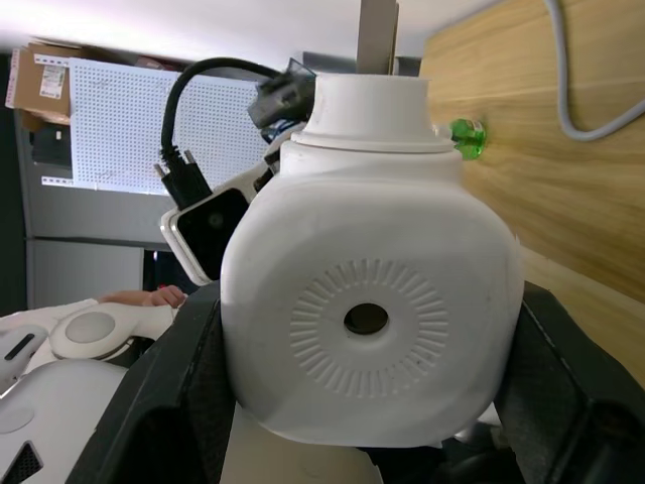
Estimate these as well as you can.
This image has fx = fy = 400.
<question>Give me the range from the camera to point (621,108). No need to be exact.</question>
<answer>Approximately 26cm.</answer>
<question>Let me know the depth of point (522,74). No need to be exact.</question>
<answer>Approximately 37cm.</answer>
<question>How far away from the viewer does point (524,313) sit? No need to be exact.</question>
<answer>Approximately 8cm.</answer>
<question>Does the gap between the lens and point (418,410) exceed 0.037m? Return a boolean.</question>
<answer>True</answer>
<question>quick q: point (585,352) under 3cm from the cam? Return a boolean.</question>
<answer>False</answer>
